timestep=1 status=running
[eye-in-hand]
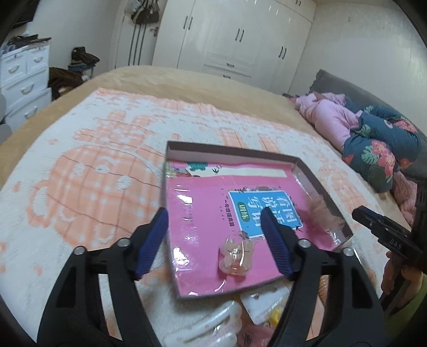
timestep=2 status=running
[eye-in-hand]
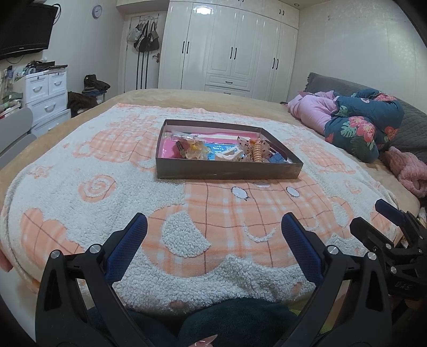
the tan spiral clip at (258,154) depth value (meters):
0.33
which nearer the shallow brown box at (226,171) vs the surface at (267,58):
shallow brown box at (226,171)
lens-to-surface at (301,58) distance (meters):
2.14
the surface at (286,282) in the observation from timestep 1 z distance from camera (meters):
0.15
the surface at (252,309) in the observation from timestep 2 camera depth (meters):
0.11
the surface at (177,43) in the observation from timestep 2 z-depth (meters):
2.05
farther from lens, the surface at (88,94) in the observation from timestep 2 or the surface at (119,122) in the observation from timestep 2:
surface at (88,94) in the observation from timestep 2
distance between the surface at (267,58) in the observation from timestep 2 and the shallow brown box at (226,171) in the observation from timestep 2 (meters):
2.99
